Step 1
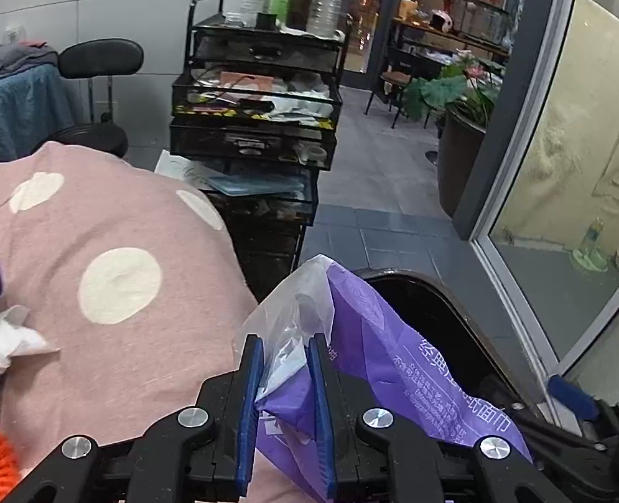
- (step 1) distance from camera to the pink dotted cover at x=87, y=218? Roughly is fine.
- Around 30 centimeters
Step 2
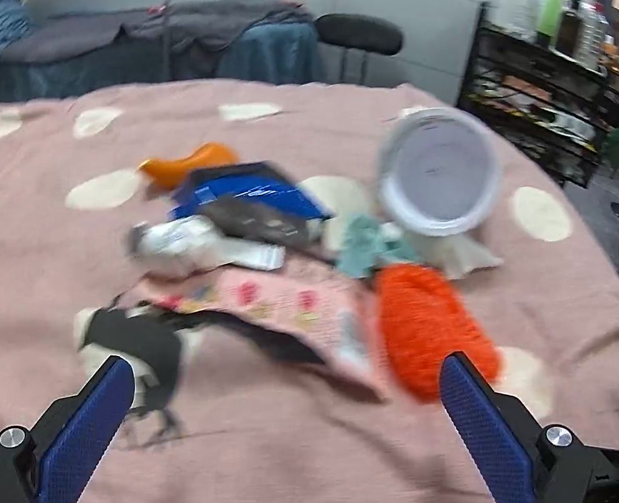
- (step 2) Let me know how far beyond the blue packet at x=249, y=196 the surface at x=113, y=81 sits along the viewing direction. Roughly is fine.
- Around 71 centimeters
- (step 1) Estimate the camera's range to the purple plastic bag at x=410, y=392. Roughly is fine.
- Around 11 centimeters
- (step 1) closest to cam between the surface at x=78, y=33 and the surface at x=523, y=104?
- The surface at x=78, y=33
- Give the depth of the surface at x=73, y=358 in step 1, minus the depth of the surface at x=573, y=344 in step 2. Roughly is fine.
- 3 centimeters
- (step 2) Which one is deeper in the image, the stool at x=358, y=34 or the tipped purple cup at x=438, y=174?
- The stool
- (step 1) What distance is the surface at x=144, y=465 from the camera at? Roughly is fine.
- Around 6 centimeters
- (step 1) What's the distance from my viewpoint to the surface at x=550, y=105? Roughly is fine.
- Around 126 centimeters
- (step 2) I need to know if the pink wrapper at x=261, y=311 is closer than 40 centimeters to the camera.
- Yes
